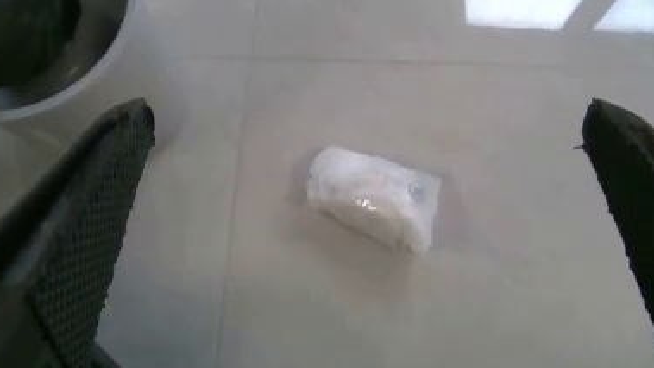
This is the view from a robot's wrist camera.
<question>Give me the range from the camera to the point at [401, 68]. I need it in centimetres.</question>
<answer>roughly 81.0 centimeters</answer>
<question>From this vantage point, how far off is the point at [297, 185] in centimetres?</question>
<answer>roughly 76.8 centimeters</answer>
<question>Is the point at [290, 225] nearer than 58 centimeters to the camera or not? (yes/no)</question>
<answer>no</answer>
